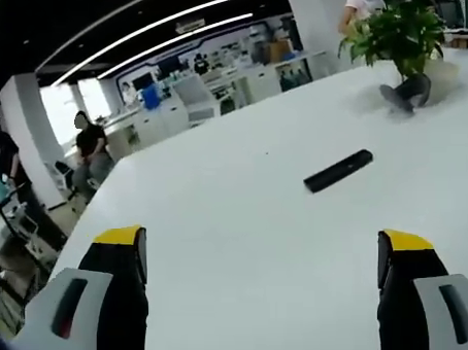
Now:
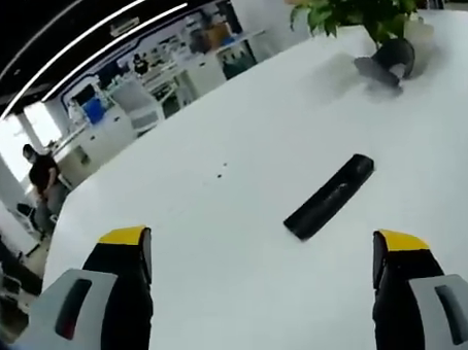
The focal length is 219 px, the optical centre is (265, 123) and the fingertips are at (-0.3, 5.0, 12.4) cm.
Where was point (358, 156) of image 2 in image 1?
[364, 151]
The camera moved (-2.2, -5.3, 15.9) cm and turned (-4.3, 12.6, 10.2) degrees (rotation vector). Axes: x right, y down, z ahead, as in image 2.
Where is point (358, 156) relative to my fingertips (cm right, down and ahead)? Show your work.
In image 1: (364, 151)
Lens distortion: too large to triangulate
Estimated depth ≈ 29.5 cm
Right of the camera ≈ 13.5 cm
Down from the camera ≈ 4.9 cm
Offset = (right, down, depth) - fingertips = (13.5, 4.9, 29.5) - (-0.3, 5.0, 12.4) = (13.8, -0.1, 17.1) cm
If I closed now, would that point be between the fingertips? no
